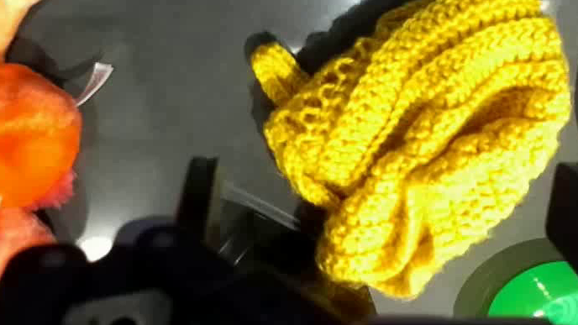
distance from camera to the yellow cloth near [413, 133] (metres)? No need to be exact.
Around 0.33m
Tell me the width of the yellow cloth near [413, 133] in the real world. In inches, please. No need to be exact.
Around 6in
